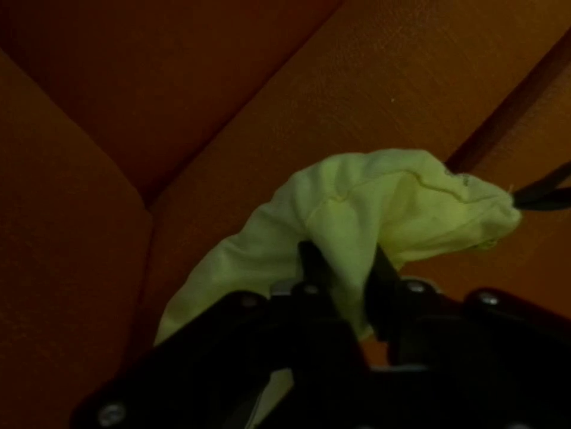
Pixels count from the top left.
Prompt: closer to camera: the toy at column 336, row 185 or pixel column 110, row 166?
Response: The toy at column 336, row 185

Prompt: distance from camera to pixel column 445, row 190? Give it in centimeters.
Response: 16.6 cm

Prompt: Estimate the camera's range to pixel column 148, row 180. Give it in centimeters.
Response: 39.5 cm

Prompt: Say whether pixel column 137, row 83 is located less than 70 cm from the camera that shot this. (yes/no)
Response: Yes

